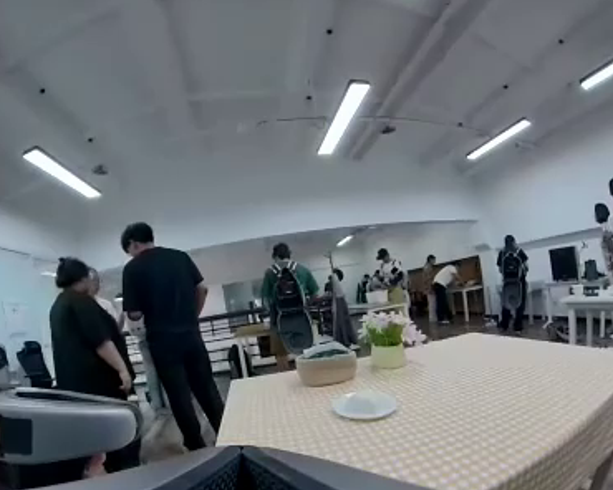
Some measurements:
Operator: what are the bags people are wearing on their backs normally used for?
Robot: they're used for carrying belongings hands-free.
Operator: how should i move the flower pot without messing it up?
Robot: hold it by the pot rather than the flowers, and keep it upright.
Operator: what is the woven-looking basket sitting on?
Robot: it's sitting on the table with the checkered tablecloth.
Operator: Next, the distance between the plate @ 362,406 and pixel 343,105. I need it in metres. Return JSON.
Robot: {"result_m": 2.75}
